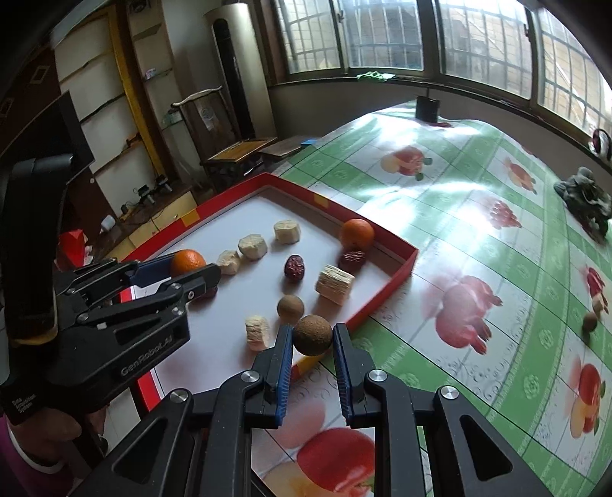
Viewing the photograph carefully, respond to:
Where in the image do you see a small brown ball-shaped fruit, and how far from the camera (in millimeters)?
[312, 335], 112 millimeters

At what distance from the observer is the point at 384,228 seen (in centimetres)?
22.2

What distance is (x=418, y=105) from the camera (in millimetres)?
398

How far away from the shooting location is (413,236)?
0.831ft

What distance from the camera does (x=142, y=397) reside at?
13.1cm

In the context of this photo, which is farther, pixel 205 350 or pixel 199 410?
pixel 205 350

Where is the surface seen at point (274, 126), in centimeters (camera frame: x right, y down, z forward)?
(-28.8, -124.2, 173.4)

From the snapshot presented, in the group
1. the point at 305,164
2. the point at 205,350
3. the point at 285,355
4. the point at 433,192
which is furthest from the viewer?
the point at 305,164

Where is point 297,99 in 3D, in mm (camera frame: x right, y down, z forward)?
(-87, -1361, 1497)

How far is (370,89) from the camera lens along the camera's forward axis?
1.106 m

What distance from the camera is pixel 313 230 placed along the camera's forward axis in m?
0.272

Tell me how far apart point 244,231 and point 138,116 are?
184.8 centimetres

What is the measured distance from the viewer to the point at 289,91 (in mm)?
1481

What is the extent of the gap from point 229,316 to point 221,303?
0.019 meters

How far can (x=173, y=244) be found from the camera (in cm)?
29.5

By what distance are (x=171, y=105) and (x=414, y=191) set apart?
1.594 m

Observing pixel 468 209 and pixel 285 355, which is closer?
pixel 285 355

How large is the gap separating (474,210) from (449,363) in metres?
0.236
